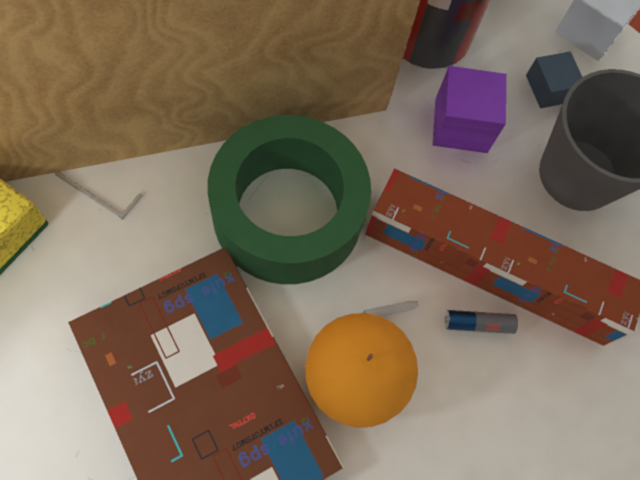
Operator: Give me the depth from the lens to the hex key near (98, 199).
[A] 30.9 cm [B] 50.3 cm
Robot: [B]
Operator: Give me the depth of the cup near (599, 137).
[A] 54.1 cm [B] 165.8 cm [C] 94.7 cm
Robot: [A]
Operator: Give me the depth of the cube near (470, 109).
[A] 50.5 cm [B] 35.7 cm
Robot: [A]
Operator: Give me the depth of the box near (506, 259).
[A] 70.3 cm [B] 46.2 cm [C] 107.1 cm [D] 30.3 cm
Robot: [B]
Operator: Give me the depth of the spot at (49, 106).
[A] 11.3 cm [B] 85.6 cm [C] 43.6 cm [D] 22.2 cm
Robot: [C]
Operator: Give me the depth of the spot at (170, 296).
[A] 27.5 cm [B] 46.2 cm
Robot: [B]
